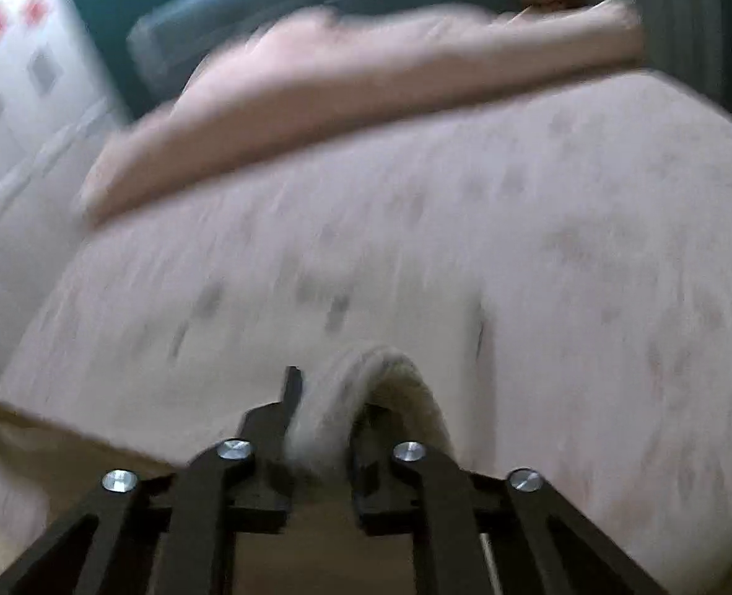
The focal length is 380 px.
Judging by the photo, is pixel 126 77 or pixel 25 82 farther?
pixel 126 77

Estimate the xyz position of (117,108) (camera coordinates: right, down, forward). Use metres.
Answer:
(-1.439, -1.115, 1.690)

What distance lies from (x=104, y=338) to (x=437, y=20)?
1.215 metres

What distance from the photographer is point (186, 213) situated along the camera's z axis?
788 mm

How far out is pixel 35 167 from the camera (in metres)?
1.194

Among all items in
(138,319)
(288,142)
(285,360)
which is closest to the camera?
(285,360)

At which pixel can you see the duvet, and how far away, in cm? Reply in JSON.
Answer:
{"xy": [355, 74], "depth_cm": 74.1}

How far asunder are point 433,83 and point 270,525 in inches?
34.25

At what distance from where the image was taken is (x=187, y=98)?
0.912 m

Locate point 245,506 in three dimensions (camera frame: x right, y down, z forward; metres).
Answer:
(-0.024, 0.044, 0.069)

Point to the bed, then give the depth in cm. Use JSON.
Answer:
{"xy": [603, 248], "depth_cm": 38.2}

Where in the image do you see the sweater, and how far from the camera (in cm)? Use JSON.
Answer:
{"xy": [262, 347], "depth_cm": 42.5}

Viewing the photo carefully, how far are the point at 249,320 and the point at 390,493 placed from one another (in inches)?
16.46

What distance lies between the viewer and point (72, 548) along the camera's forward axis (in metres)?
0.046

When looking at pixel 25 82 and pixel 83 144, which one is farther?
pixel 83 144

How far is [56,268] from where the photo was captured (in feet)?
4.281

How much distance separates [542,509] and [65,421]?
0.613m

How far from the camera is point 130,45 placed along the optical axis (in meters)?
1.374

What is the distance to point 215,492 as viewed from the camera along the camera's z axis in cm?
6.6

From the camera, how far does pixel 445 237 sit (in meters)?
0.479
